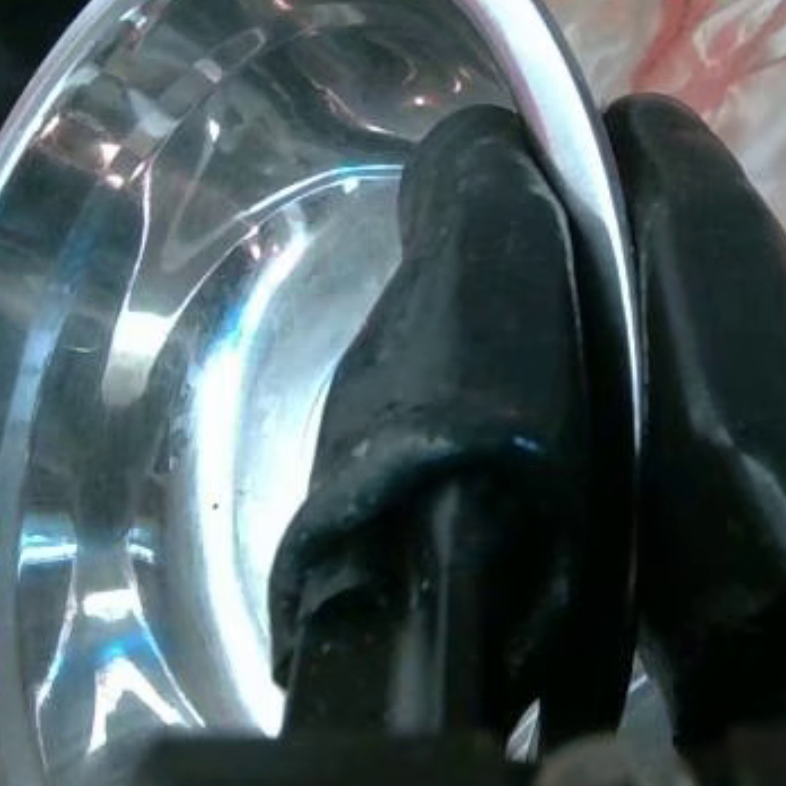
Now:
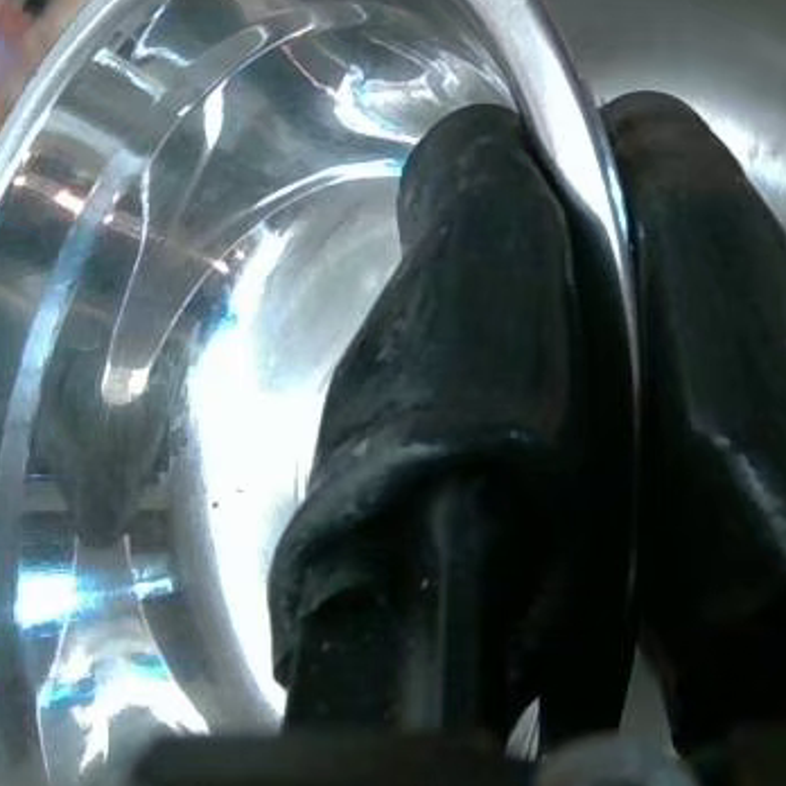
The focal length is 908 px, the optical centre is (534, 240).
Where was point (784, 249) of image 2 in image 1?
on the gripper
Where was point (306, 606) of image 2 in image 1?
on the gripper
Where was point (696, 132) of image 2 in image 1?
on the gripper
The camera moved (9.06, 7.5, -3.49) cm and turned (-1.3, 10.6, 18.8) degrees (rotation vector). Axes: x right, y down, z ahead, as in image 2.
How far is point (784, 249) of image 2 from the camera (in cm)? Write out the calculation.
Same point in image 1: it moves with the camera, so can't triangulate
Depth by eye: about 6.7 cm
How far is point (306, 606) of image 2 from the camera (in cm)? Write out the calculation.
Same point in image 1: it moves with the camera, so can't triangulate
Depth by eye: about 6.2 cm
